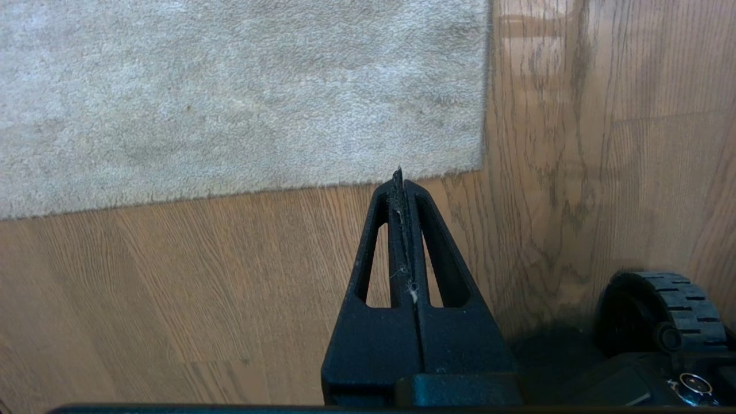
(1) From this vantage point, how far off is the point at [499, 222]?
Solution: Roughly 0.487 m from the viewpoint.
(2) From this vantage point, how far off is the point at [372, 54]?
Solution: Roughly 0.397 m from the viewpoint.
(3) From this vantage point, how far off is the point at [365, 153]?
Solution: Roughly 0.434 m from the viewpoint.
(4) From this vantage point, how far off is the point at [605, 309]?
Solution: Roughly 0.506 m from the viewpoint.
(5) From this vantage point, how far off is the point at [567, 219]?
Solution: Roughly 0.482 m from the viewpoint.
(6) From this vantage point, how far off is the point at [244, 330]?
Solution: Roughly 0.576 m from the viewpoint.
